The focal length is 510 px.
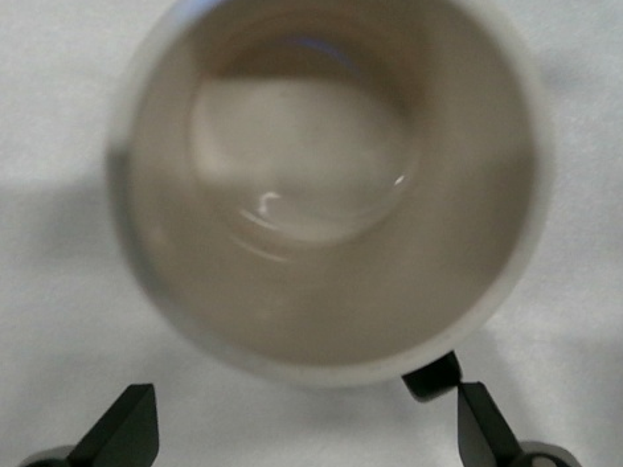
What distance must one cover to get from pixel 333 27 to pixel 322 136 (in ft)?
0.132

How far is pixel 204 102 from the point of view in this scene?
7.49 inches

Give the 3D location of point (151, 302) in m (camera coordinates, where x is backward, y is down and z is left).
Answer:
(-0.192, 0.025, 0.058)

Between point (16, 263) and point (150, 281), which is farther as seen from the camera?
point (16, 263)

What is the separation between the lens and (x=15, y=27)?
0.629 feet

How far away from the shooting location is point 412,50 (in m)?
0.181

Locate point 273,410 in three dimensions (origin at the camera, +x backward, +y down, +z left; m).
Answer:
(-0.203, 0.068, 0.014)

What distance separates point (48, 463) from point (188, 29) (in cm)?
13.9

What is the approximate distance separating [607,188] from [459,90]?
0.069 meters

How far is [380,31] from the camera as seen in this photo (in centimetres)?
18.1

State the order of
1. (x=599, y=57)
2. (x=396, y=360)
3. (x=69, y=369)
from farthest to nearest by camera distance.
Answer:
(x=69, y=369), (x=599, y=57), (x=396, y=360)

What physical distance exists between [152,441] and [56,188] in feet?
0.335

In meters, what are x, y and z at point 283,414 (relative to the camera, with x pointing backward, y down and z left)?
(-0.203, 0.070, 0.010)

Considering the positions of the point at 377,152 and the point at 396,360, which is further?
the point at 377,152

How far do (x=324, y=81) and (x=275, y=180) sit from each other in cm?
4.1

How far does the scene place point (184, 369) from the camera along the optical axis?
0.666ft

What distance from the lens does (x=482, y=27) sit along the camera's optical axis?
178mm

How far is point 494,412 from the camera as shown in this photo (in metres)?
0.128

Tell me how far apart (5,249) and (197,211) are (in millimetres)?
77

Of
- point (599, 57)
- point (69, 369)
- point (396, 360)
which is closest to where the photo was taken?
point (396, 360)

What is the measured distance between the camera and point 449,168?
0.606 feet

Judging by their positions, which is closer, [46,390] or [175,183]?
[175,183]

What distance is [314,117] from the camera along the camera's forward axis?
19.0 cm
